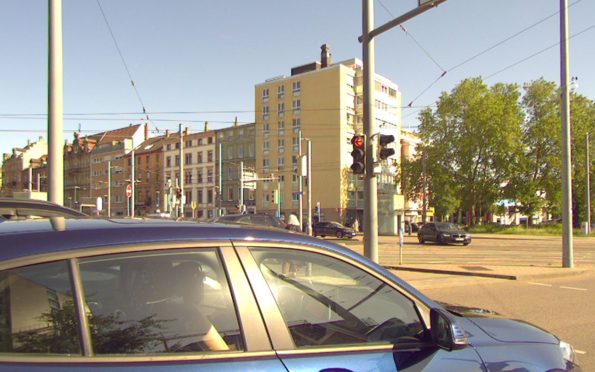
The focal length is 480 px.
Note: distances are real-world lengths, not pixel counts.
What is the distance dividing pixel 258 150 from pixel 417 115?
2437 centimetres

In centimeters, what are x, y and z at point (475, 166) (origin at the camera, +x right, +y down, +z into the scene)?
(2312, -233, 6691)

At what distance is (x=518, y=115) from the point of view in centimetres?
7121

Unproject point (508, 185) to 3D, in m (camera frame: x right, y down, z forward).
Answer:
(27.25, 0.08, 66.92)

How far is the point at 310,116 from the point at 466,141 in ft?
69.6

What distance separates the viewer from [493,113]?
6114 centimetres

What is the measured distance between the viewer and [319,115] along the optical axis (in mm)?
71351

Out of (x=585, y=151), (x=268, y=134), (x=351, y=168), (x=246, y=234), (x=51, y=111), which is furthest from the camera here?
(x=268, y=134)

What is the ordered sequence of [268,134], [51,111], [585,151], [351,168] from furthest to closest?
[268,134] > [585,151] > [351,168] > [51,111]

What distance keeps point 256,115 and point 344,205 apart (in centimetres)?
2042

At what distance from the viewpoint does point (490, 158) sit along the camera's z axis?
73244 mm

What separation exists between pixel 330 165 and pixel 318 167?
6.45ft

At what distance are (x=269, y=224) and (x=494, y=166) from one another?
223 ft

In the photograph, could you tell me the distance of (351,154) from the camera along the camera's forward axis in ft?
34.8

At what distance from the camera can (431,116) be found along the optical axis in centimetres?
7311

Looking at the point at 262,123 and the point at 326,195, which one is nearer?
the point at 326,195

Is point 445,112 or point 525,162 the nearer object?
point 445,112

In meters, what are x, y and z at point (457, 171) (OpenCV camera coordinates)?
(22.02, -1.77, 70.84)

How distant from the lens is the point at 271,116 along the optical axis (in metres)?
76.5

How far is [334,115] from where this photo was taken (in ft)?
229

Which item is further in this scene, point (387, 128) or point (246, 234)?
point (387, 128)

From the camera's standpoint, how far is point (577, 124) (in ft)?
217

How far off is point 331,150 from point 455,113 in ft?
60.7
